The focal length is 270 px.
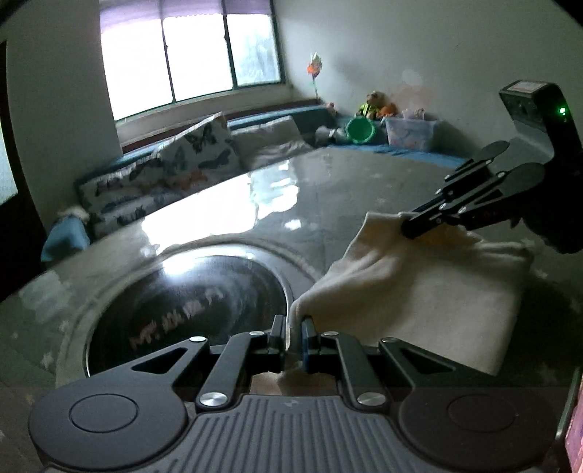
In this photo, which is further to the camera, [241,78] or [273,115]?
[241,78]

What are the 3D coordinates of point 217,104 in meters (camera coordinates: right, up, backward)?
(-0.787, 1.613, -2.476)

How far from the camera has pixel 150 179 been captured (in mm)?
1594

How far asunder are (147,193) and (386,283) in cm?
176.3

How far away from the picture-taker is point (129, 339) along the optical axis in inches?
9.33

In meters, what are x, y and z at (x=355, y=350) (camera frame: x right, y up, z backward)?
(0.023, -0.034, -0.093)

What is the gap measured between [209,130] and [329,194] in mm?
1684

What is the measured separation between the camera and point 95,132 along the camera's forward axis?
140.7 centimetres

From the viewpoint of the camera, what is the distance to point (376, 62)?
75.56 inches

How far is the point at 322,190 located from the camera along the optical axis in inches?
18.91

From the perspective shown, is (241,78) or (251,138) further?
(241,78)

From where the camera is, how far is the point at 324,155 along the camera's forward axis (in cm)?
70.2

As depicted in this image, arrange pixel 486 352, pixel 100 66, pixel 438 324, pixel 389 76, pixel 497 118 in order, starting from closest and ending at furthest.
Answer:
1. pixel 486 352
2. pixel 438 324
3. pixel 100 66
4. pixel 497 118
5. pixel 389 76

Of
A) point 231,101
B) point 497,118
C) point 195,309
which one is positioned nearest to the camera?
point 195,309

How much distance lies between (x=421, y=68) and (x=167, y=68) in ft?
7.873

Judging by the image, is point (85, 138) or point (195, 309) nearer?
point (195, 309)

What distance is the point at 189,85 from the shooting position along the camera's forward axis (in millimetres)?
2312

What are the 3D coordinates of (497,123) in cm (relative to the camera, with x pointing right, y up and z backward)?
(152.0, 98.5, -139.7)

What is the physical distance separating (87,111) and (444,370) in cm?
219.7

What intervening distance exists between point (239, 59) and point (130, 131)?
4.885 feet

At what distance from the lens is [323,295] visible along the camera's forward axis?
0.614 feet

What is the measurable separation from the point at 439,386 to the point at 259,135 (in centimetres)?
221.3

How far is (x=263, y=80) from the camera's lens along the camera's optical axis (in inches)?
109.89
